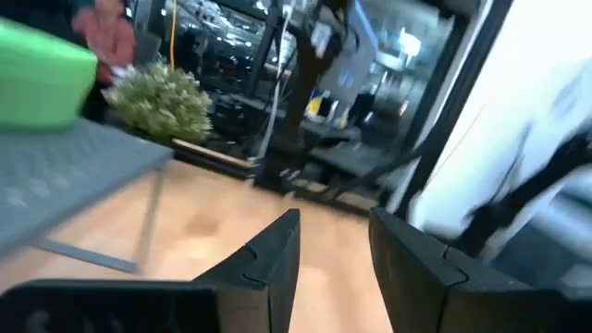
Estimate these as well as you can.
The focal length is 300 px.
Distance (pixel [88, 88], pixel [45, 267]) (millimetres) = 198
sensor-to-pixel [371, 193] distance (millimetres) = 967
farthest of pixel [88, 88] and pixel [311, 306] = pixel [311, 306]
